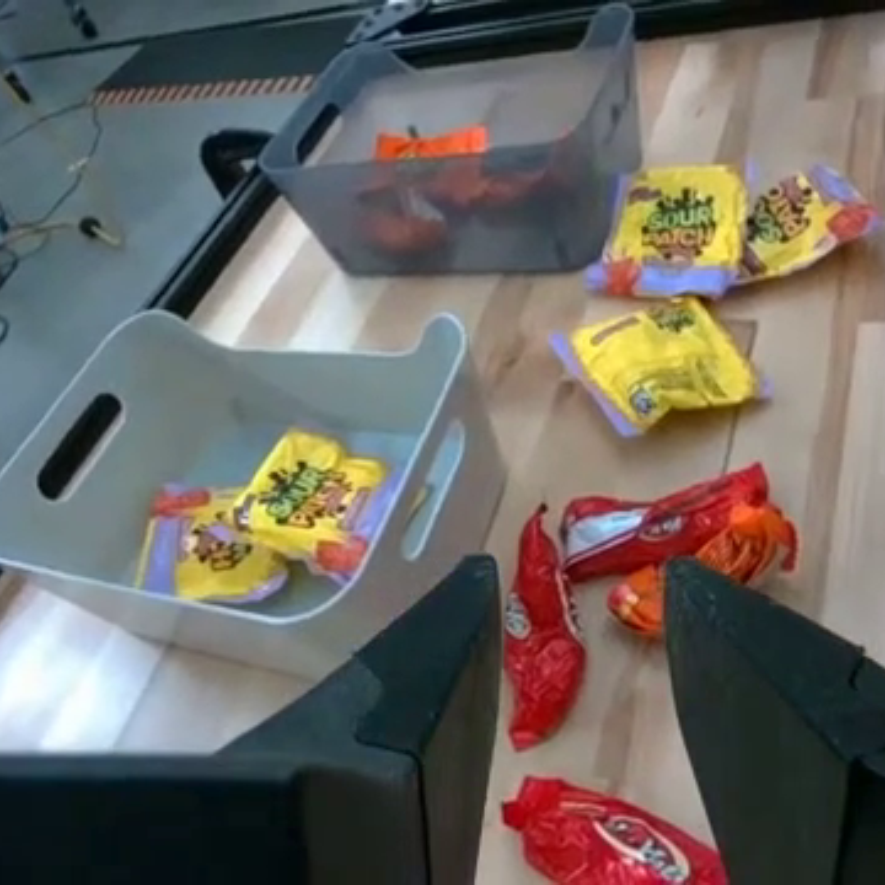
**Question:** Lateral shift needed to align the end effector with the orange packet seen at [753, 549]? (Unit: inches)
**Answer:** 2.9 in right

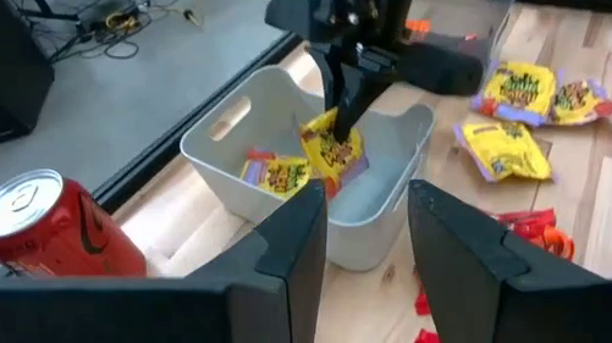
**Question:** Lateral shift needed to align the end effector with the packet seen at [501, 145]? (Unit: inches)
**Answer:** 5.8 in right

